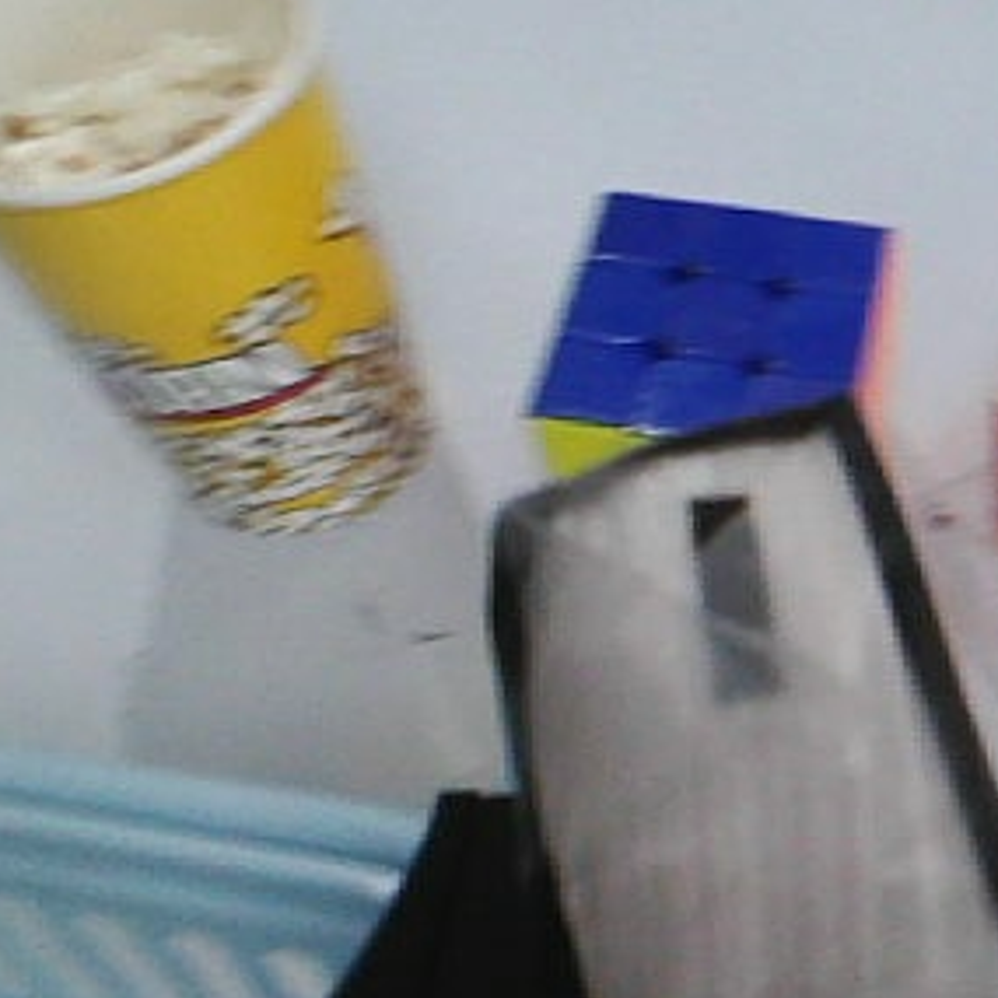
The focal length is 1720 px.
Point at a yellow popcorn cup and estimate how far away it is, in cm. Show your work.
Pixel: (204, 274)
Opposite edges: (51, 313), (320, 72)
Apparent size = √((320 - 51)² + (313 - 72)²) = 361 px
Physical size ≈ 9.4 cm
Depth = focal length × physical size / apparent size = 1720 × 9.4 / 361 = 44.8 cm
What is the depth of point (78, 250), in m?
0.420
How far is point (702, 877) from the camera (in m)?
0.090
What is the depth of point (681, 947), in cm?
8.9
